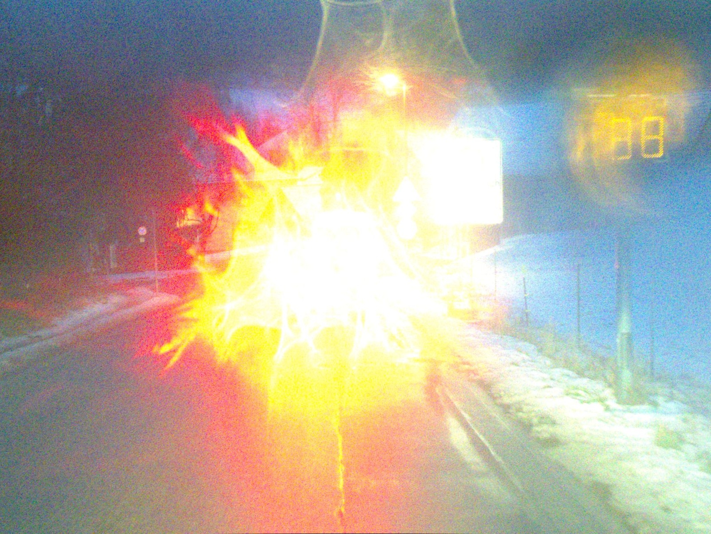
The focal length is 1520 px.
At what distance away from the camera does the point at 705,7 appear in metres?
12.2

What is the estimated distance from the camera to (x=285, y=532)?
8.17 meters

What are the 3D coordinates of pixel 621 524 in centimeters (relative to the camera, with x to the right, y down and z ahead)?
(146, 140, 838)

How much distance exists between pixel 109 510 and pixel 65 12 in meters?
41.2

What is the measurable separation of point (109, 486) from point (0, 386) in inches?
367

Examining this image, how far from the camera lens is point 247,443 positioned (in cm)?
1172

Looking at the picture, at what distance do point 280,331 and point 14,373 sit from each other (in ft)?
21.3

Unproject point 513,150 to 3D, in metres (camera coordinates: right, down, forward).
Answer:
(2.97, -2.18, 28.74)

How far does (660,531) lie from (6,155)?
2328 cm

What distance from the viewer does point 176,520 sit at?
8.54m

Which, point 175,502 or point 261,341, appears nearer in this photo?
point 175,502

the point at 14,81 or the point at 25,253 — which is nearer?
the point at 25,253

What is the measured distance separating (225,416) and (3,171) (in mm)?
15993

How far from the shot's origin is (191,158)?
172 feet

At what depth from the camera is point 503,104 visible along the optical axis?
94.0 feet

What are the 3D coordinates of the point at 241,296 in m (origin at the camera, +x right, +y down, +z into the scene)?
(-1.95, 0.50, 25.90)

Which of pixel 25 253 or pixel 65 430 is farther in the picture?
pixel 25 253

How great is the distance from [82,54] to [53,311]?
15.0 m

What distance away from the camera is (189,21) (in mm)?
79477

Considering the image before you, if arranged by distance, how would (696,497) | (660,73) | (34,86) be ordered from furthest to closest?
(34,86)
(660,73)
(696,497)

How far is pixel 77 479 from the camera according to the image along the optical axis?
1037cm

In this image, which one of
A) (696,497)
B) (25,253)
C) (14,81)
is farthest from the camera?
(14,81)

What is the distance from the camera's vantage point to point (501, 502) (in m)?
28.7
